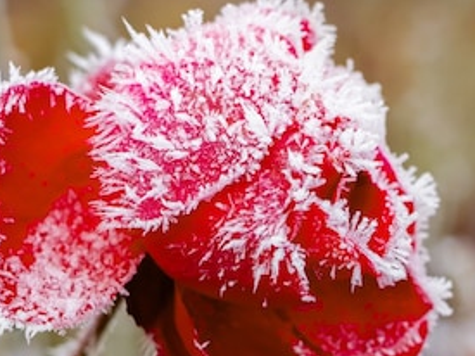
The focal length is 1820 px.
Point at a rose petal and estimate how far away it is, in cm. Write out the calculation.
Location: (28, 209)
Opposite edges: (4, 83), (50, 327)
Apparent span = √((50 - 4)² + (327 - 83)²) = 248 px
Physical span ≈ 2.9 cm
Distance from the camera = focal length × physical span / apparent span = 1820 × 2.9 / 248 = 21.3 cm
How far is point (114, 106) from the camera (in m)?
0.217
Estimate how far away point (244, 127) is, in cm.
21.6
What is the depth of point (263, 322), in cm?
22.3
